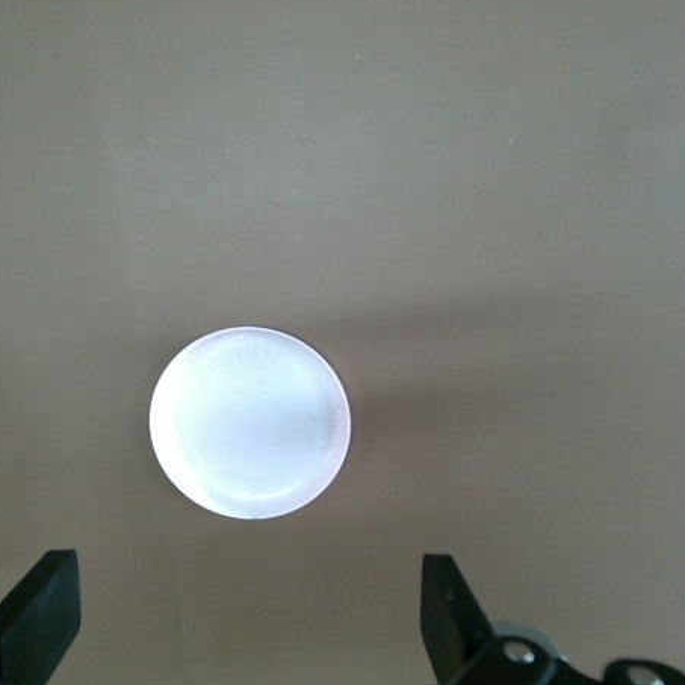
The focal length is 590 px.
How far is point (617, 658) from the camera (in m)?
0.594
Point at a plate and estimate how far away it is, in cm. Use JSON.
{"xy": [250, 406], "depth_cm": 55.1}
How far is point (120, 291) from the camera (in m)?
0.536
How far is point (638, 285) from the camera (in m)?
0.523
